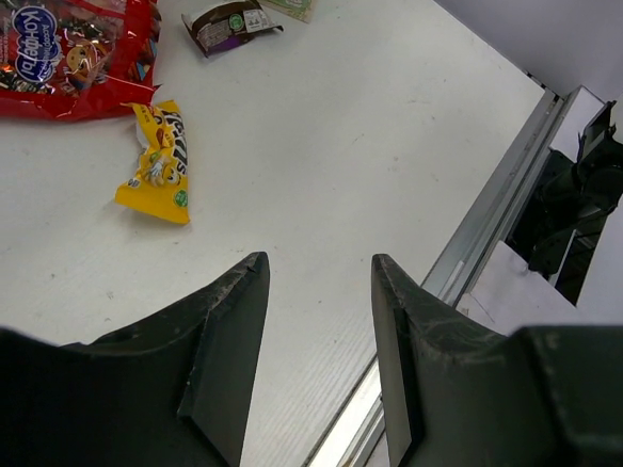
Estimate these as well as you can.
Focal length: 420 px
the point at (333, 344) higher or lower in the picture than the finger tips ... Lower.
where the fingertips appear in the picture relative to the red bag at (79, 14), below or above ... Below.
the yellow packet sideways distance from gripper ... 14.7 cm to the left.
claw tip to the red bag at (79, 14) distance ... 38.6 cm.
